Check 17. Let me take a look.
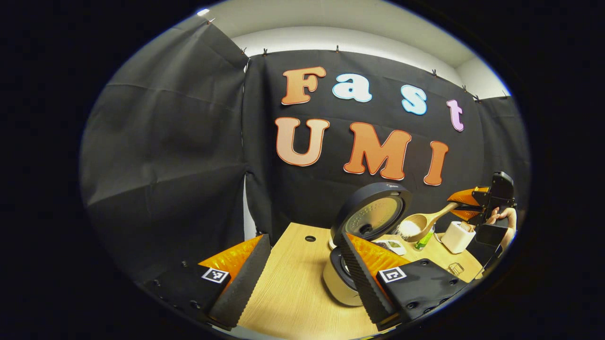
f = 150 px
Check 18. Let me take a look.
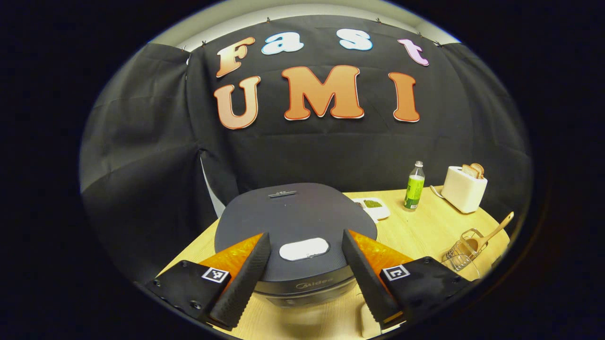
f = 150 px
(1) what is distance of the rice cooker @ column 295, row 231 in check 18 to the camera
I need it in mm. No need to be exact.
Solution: roughly 168 millimetres
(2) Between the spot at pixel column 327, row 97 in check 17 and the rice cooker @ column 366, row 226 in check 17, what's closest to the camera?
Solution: the rice cooker @ column 366, row 226 in check 17
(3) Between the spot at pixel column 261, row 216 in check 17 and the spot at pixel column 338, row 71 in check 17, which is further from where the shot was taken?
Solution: the spot at pixel column 261, row 216 in check 17
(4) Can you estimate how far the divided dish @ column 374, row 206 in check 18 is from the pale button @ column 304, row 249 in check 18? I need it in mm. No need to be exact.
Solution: roughly 479 millimetres
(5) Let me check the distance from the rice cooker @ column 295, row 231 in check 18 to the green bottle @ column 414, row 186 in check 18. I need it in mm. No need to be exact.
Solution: roughly 478 millimetres
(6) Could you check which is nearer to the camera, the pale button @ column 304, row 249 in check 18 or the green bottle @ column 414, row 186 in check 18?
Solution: the pale button
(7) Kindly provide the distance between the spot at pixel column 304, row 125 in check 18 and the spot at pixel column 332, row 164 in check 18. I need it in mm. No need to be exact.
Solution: roughly 255 millimetres
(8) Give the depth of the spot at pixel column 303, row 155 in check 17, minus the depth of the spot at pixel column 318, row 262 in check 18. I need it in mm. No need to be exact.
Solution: 771 millimetres
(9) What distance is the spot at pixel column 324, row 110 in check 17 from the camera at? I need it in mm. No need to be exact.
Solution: roughly 801 millimetres
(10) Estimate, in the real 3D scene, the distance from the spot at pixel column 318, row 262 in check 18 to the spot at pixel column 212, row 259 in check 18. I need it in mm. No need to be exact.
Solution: roughly 93 millimetres
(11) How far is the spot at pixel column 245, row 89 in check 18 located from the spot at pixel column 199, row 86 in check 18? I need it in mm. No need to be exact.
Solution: roughly 446 millimetres
